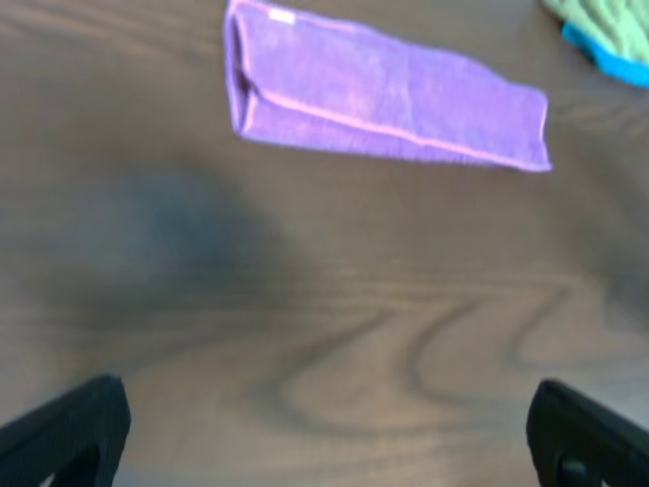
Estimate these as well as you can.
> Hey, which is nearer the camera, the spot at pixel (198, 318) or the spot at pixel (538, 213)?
The spot at pixel (198, 318) and the spot at pixel (538, 213) differ in depth, and the closer of them is the spot at pixel (198, 318).
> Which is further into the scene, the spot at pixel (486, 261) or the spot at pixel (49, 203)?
Depth comparison of the spot at pixel (486, 261) and the spot at pixel (49, 203): the farther is the spot at pixel (486, 261).
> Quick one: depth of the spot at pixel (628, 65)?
From where the picture was taken, the spot at pixel (628, 65) is about 22.4 inches away.
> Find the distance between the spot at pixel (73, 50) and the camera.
Along the camera's viewing axis, the spot at pixel (73, 50) is 9.9 inches out.
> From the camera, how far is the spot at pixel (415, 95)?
The distance from the camera to the spot at pixel (415, 95) is 13.6 inches.
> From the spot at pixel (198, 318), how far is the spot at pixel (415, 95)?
The actual distance between the spot at pixel (198, 318) and the spot at pixel (415, 95) is close to 9.3 inches.
